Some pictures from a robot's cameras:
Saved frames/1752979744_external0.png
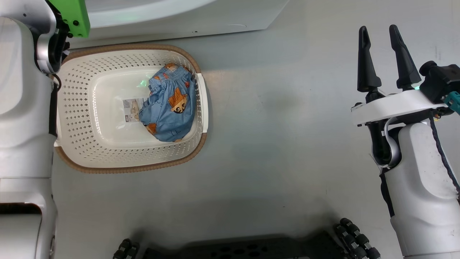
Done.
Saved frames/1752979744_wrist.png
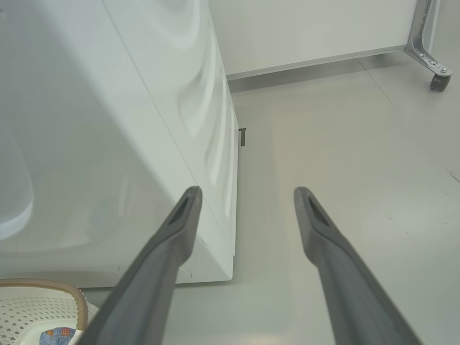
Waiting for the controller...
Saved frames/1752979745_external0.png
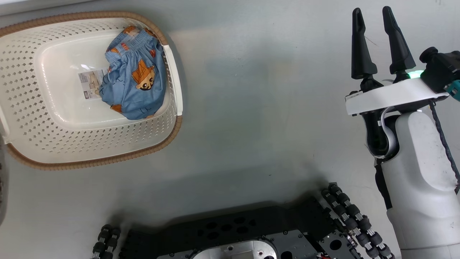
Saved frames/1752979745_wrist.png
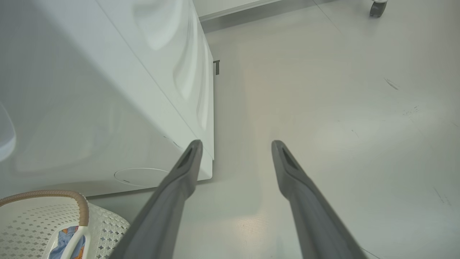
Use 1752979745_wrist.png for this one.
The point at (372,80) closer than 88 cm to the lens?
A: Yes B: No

A

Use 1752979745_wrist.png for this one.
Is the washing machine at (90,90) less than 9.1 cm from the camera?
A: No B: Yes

A

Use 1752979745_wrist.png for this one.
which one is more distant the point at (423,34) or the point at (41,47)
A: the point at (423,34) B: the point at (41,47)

A

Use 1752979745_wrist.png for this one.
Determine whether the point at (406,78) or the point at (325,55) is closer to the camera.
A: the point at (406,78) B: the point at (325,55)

A

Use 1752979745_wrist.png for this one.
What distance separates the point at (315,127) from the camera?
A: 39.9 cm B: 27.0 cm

A

